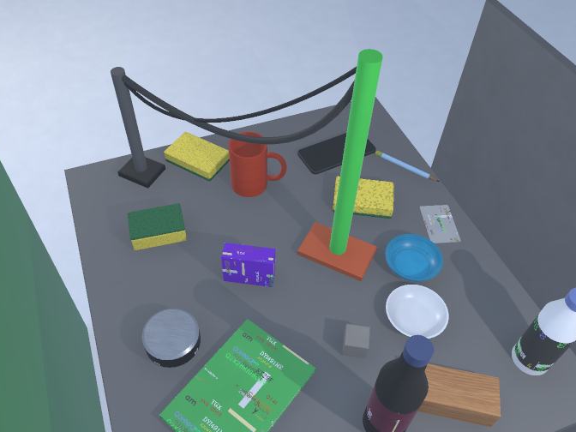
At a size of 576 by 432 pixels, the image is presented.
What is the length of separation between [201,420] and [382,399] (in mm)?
256

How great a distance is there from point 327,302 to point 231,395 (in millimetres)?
219

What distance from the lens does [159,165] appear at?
1062 mm

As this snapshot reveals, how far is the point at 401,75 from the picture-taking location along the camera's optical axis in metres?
2.29

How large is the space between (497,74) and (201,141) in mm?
650

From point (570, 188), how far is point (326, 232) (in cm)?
50.6

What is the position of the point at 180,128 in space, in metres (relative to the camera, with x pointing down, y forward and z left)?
(-0.329, 2.050, 0.404)

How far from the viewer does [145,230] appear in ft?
3.06

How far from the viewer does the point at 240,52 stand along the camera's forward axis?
2368 millimetres

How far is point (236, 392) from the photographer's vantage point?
0.78 metres

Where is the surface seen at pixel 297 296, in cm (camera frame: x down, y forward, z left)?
(13.1, 90.2, -1.4)

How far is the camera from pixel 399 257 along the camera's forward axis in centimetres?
95.4

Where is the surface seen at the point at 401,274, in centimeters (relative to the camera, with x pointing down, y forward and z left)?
(9.6, 90.5, -18.5)

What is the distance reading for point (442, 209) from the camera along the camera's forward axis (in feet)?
3.38

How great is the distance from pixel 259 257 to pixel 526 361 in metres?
0.42

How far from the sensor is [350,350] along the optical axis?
32.34 inches

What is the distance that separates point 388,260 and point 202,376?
36.2 cm

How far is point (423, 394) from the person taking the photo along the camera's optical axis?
65.3cm
